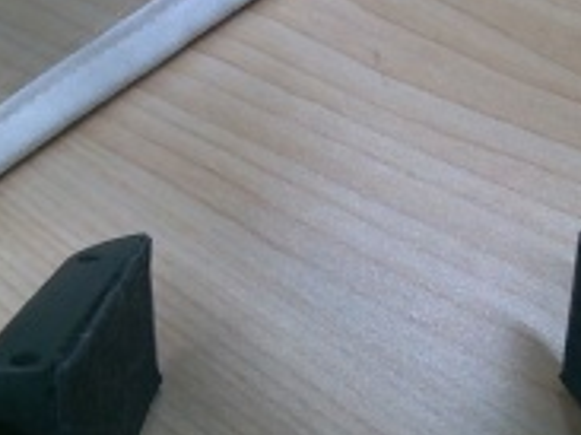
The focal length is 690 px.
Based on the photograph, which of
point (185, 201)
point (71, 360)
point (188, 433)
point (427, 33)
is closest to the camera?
point (71, 360)

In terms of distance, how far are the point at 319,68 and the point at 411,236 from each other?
42 mm

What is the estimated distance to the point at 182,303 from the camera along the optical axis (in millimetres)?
113

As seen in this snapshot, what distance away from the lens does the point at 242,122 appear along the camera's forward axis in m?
0.13

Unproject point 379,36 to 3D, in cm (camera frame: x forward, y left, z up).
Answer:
(14.6, -1.9, 3.8)

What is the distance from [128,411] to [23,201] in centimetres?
5.8

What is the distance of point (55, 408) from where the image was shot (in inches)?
2.34

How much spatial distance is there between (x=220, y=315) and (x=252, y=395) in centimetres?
1.4

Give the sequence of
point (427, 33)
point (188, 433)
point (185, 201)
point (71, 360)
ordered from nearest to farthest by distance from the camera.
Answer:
point (71, 360) < point (188, 433) < point (185, 201) < point (427, 33)

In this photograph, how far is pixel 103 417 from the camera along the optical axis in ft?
0.23

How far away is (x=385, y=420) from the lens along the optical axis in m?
0.10

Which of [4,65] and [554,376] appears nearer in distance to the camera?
[554,376]

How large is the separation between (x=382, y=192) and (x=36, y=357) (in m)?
0.08

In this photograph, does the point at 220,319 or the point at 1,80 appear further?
the point at 1,80

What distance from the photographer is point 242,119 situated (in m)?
0.13

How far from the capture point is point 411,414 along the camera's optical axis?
0.10 m

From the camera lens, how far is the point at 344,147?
130 mm

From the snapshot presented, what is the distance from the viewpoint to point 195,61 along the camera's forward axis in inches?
5.56

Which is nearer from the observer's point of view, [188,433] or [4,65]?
[188,433]

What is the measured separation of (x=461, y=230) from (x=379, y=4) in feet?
0.19

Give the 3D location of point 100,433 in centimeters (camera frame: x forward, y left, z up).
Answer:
(6.9, 1.9, -2.2)

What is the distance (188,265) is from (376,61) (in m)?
0.06

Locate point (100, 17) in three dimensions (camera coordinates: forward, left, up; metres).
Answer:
(0.148, 0.040, 0.042)
